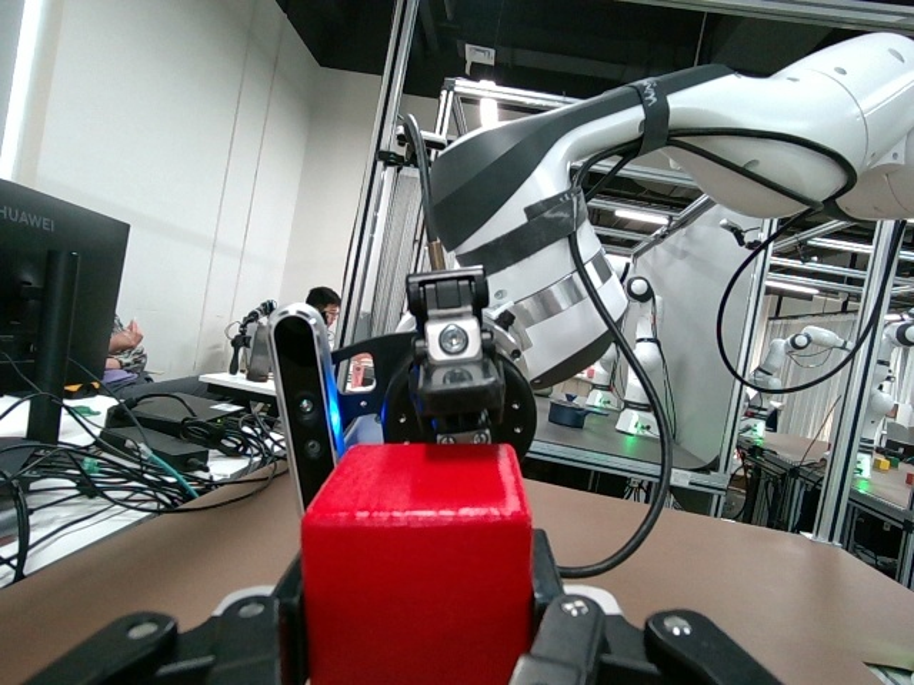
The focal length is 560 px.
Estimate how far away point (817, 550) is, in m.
1.193
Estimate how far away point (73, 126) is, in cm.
251.2
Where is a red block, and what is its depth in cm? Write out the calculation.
Location: (417, 531)
Opposite edges: (303, 565), (530, 565)
Apparent span = 530 - 303 = 227 px
Physical span: about 4.8 cm
Distance from the camera = focal length * physical span / apparent span = 560 * 4.8 / 227 = 11.8 cm
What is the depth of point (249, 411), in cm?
127.7
